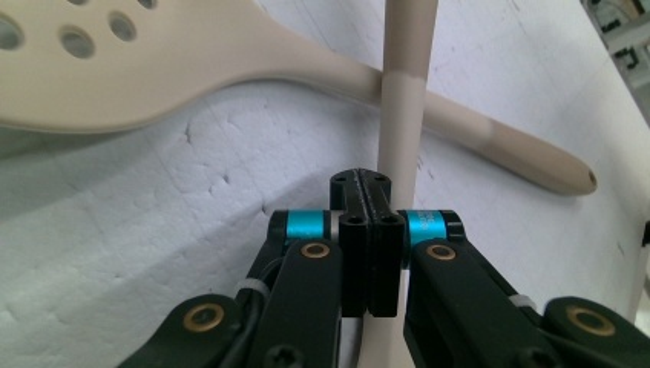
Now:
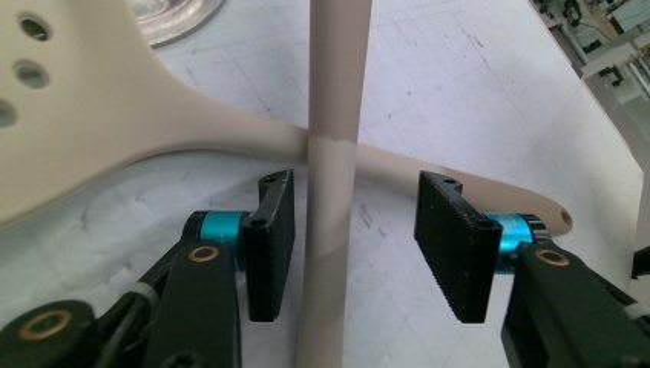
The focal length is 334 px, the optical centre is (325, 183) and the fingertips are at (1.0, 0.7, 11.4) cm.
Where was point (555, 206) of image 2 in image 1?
[583, 166]
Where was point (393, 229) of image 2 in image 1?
[440, 172]
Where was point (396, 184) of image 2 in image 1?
[451, 131]
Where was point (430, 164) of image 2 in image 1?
[480, 116]
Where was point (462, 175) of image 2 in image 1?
[508, 130]
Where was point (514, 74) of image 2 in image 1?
[547, 40]
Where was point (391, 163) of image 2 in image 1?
[450, 110]
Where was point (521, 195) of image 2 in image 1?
[553, 153]
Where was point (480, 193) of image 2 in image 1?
[519, 146]
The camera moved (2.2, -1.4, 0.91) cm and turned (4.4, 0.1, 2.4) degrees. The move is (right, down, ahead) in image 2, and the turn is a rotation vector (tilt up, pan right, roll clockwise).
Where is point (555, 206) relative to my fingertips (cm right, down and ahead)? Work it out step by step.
In image 1: (583, 166)
Lens distortion: small
Without the rotation = (583, 166) rotated by (-4.4, -0.1, -2.4) degrees = (581, 181)
Disparity in x = 581 - 555 = 26 px
Pixels from centre = 581 - 325 = 256 px
Depth = (focal length · move right - pixels from centre · move ahead) / disparity = (334 · 2.2 - 256 · 0.91) / 26 = (734.8 - 232.96) / 26 = 501.84 / 26 = 19.3 cm
Right of the camera ≈ 13.5 cm
Down from the camera ≈ 1.3 cm
From the fingertips = (right, down, depth) - fingertips = (13.5, 1.3, 19.3) - (1.0, 0.7, 11.4) = (12.5, 0.6, 7.9) cm
Between the fingers? no
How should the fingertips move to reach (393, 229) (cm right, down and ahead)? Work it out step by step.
In image 1: (440, 172)
Lens distortion: small
Without the rotation = (440, 172) rotated by (-4.4, -0.1, -2.4) degrees = (439, 193)
Disparity in x = 439 - 393 = 46 px
Pixels from centre = 439 - 325 = 114 px
Depth = (focal length · move right - pixels from centre · move ahead) / disparity = (334 · 2.2 - 114 · 0.91) / 46 = (734.8 - 103.74) / 46 = 631.06 / 46 = 13.7 cm
Right of the camera = (x - centre x) · depth / focal length = (393 - 325) · 13.7 / 334 = 2.8 cm
Down from the camera = (y - centre y) · depth / focal length = (229 - 183) · 13.7 / 334 = 1.9 cm
From the fingertips = (right, down, depth) - fingertips = (2.8, 1.9, 13.7) - (1.0, 0.7, 11.4) = (1.8, 1.2, 2.3) cm
Between the fingers? no
